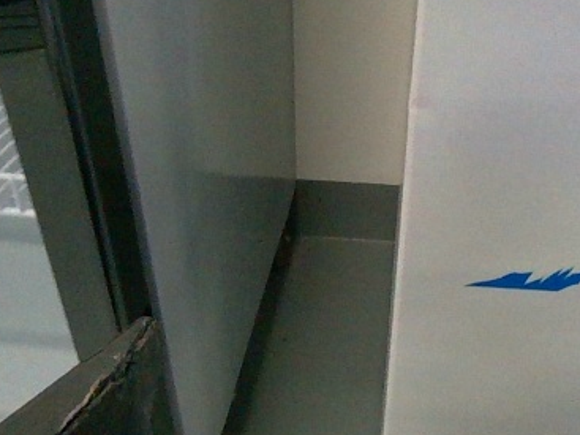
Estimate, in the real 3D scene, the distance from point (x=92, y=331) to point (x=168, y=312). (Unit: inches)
I'd say 2.7 inches.
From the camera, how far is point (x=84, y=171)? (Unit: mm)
It's roughly 315 millimetres from the lens.
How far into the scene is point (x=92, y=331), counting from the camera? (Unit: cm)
36.8 centimetres, roughly.
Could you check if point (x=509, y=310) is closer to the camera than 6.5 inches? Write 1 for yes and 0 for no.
0
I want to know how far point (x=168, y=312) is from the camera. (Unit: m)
It's about 0.431 metres away.
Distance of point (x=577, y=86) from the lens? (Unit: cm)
22.1 centimetres or so.
